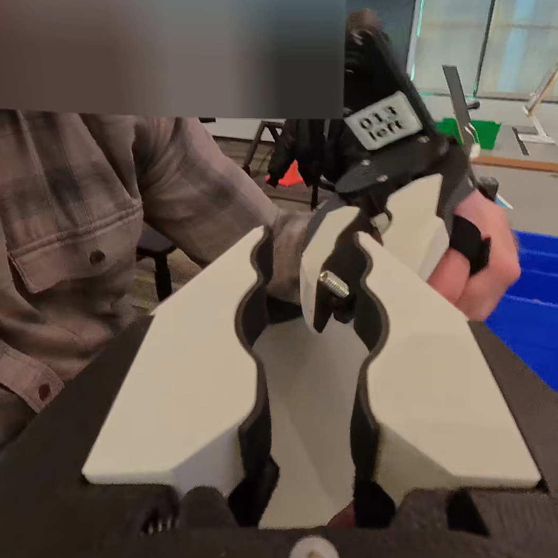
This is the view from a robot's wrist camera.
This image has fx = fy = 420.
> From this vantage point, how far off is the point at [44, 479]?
roughly 0.065 m
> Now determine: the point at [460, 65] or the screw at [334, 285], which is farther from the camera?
the point at [460, 65]
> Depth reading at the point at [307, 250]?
roughly 0.224 m
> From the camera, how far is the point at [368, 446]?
roughly 0.072 m
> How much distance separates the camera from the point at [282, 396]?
roughly 0.413 m
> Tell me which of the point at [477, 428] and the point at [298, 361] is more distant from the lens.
the point at [298, 361]
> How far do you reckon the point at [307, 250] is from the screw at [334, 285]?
roughly 0.055 m
